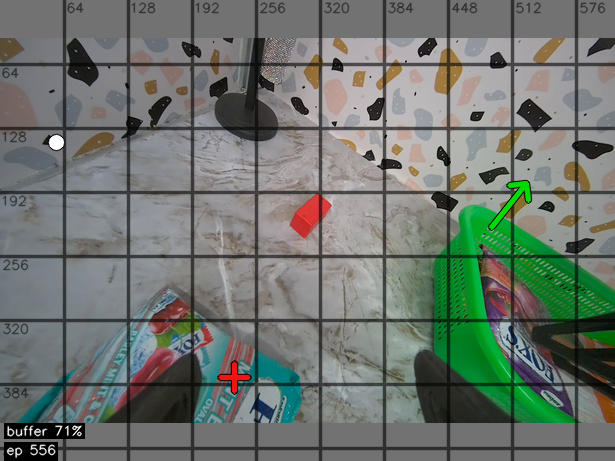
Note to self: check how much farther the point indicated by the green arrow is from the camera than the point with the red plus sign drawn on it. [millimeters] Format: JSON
{"value_mm": 258}
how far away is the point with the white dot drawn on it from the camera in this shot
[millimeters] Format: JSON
{"value_mm": 277}
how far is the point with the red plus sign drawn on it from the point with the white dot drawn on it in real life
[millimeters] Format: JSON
{"value_mm": 345}
